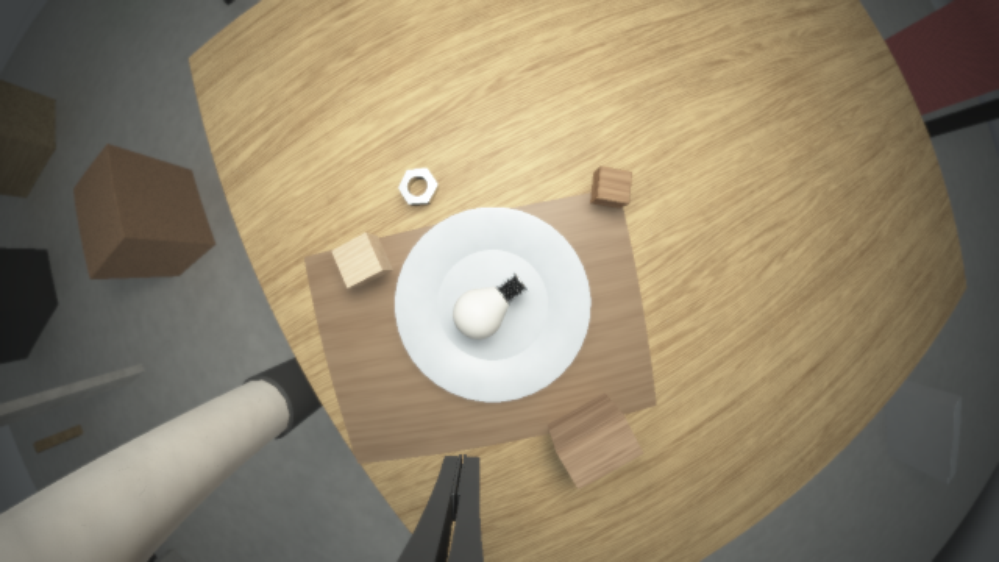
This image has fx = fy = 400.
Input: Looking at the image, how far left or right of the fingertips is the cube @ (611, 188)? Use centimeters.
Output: I need to move sideways to line up with the cube @ (611, 188), and the move is 13.4cm to the right.
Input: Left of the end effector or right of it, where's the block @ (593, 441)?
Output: The block @ (593, 441) lies to the gripper's right.
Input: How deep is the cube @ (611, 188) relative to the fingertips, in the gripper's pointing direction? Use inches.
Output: Measured along the approach axis, the fingertips are short of the cube @ (611, 188) by 12.0in.
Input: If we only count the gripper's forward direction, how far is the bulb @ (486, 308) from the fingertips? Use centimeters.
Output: Along the tool axis, the bulb @ (486, 308) sits beyond the tool tip by 28.2cm.
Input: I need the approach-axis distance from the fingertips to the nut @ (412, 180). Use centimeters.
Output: Only counting the approach direction, the nut @ (412, 180) is forward of the fingertip plane by 33.4cm.
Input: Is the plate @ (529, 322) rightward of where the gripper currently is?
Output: yes
